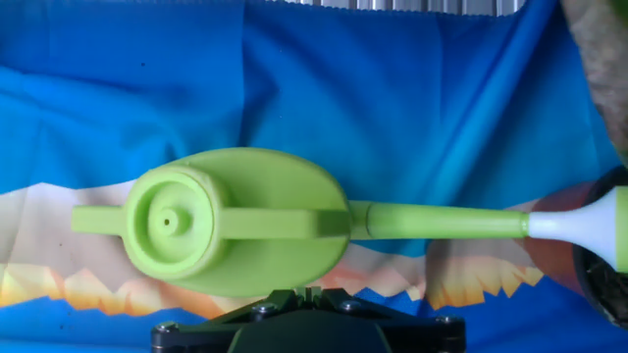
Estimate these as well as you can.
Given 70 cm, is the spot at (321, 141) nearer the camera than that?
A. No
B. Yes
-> B.
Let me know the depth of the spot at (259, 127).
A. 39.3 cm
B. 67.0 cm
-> A.
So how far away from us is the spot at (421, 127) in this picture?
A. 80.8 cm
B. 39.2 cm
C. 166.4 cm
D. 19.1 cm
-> B.
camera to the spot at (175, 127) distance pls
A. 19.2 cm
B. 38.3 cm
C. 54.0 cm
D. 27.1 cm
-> B.
